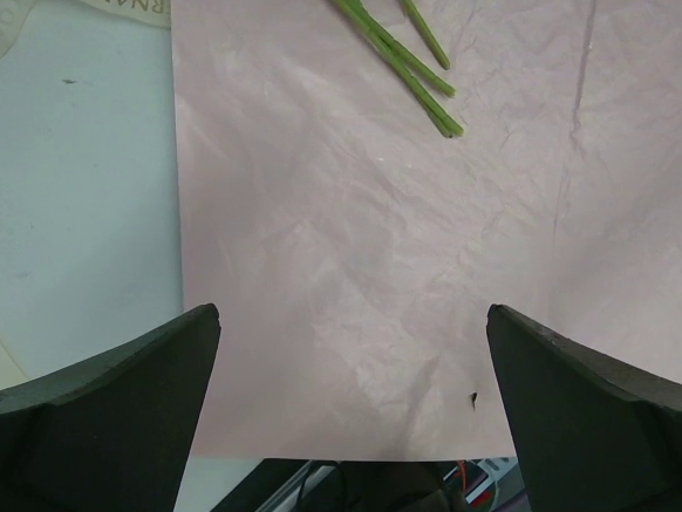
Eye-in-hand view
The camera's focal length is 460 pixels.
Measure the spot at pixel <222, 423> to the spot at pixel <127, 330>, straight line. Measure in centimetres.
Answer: About 9.7 centimetres.
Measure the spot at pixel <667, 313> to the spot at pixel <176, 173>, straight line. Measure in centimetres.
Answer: About 38.8 centimetres.
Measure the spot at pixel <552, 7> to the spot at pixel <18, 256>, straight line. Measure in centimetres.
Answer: About 38.9 centimetres.
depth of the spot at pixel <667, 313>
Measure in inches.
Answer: Approximately 14.1 inches.
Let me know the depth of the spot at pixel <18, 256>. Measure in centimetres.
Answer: Somewhere near 30.6 centimetres.
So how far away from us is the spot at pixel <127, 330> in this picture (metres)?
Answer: 0.326 metres, roughly.
